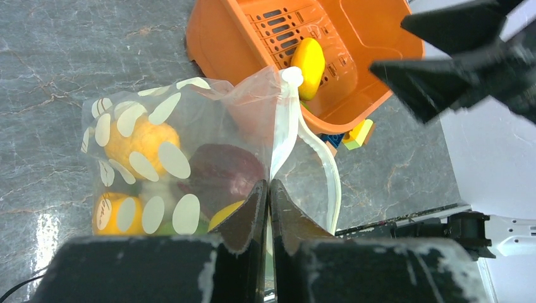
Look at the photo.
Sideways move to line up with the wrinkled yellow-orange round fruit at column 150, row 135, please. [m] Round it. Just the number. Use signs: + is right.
-0.10
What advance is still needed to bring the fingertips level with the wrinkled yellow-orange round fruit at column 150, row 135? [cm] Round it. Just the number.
7
